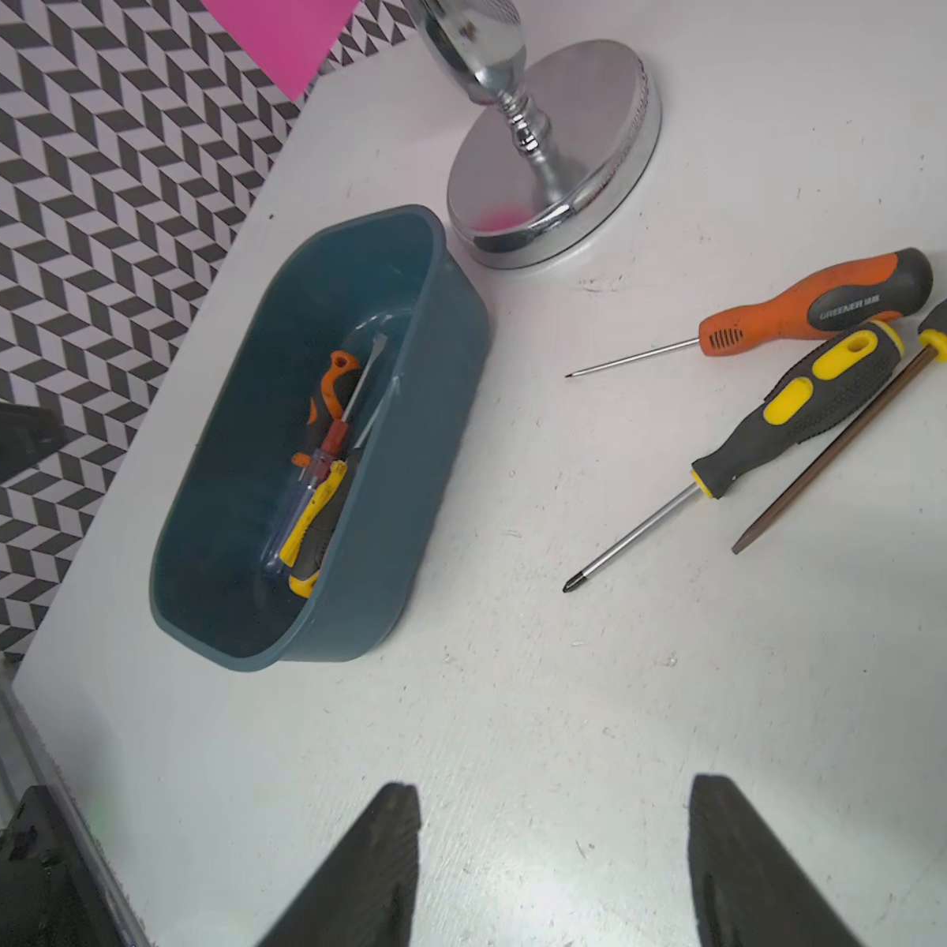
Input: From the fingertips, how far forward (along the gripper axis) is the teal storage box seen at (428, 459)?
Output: 189 millimeters
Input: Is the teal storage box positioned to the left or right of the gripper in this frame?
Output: left
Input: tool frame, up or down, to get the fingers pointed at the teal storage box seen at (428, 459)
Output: down
